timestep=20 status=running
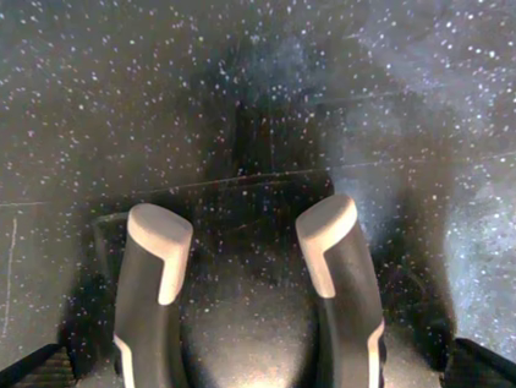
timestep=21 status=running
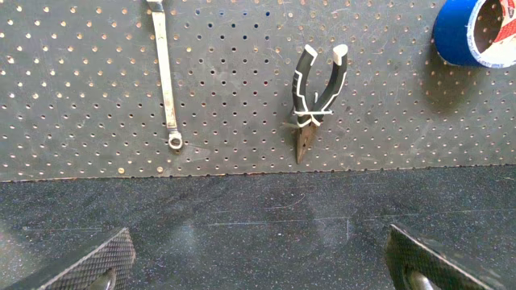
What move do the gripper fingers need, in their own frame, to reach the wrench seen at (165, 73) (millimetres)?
left 117 millimetres, up 13 millimetres, forward 234 millimetres

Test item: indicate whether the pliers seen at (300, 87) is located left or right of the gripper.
right

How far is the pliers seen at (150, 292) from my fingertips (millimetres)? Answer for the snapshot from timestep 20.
36 millimetres

